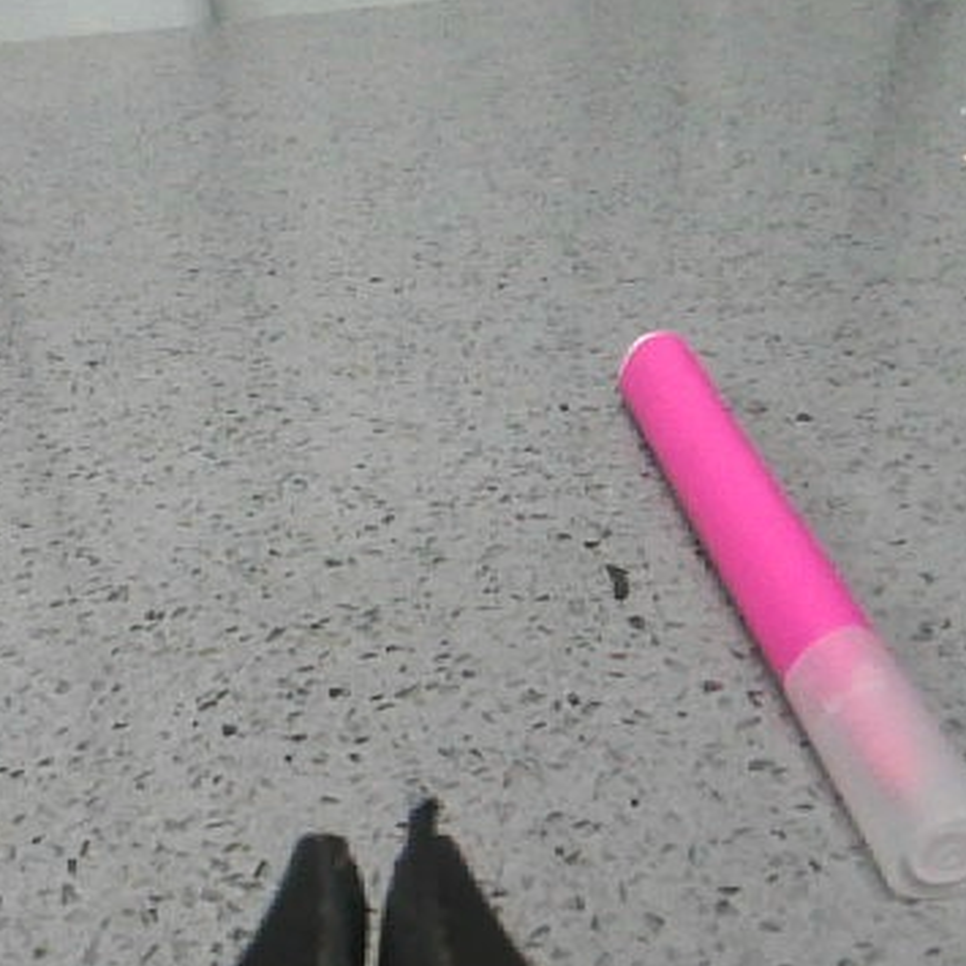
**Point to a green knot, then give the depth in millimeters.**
I don't see any green knot in this image.

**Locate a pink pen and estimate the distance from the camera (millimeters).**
(809, 608), 193 mm

